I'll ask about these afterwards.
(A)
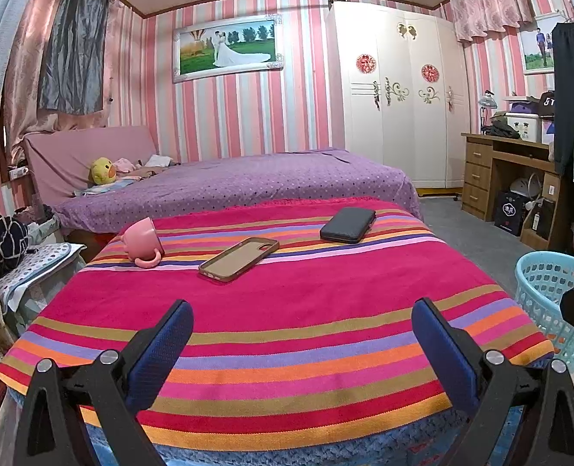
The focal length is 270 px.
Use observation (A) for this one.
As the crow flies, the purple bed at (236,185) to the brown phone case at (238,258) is 860 mm.
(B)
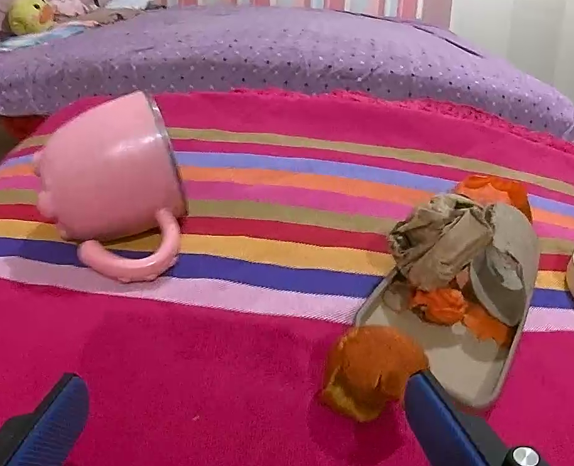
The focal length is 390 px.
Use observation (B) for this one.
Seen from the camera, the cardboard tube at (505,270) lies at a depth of 166 mm.
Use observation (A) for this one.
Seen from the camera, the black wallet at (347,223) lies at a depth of 523 mm.
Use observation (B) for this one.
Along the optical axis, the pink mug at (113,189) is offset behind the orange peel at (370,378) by 49 mm.
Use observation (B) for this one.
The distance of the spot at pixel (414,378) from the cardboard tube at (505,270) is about 95 mm.
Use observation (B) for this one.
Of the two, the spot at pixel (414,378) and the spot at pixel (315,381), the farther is the spot at pixel (315,381).
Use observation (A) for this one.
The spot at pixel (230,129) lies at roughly 2933 mm from the camera.
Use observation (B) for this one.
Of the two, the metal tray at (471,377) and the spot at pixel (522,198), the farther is the spot at pixel (522,198).
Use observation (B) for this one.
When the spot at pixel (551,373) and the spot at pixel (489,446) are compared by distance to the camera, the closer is the spot at pixel (489,446).
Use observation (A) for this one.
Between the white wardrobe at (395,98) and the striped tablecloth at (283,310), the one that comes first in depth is the striped tablecloth.
